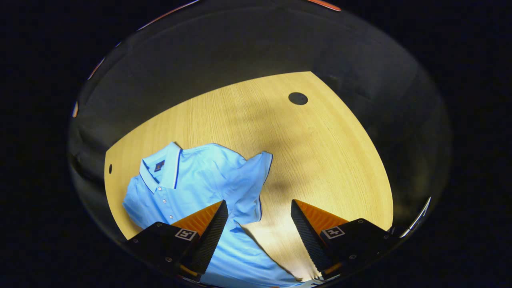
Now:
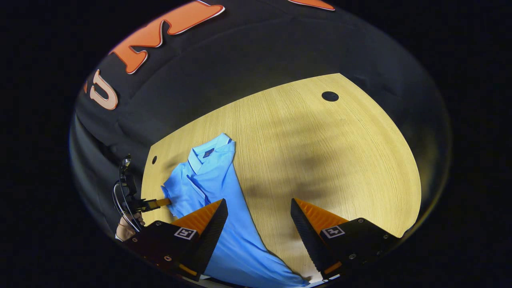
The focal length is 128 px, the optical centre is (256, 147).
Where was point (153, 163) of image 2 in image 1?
[109, 172]
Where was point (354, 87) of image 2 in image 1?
[326, 89]
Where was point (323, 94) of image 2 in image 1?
[290, 96]
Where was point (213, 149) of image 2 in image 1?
[164, 160]
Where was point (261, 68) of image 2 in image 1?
[221, 62]
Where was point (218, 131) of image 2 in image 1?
[168, 138]
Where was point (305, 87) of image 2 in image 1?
[270, 86]
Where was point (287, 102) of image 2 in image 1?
[247, 104]
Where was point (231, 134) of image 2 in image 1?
[182, 142]
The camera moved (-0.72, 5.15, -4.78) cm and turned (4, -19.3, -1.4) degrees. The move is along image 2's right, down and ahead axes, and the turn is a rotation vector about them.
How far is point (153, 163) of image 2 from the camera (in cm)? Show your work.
Same point in image 1: (109, 172)
Lens distortion: too large to triangulate
Estimated depth ≈ 53.7 cm
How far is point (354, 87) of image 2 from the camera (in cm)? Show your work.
Same point in image 1: (326, 89)
Lens distortion: too large to triangulate
Estimated depth ≈ 29.8 cm
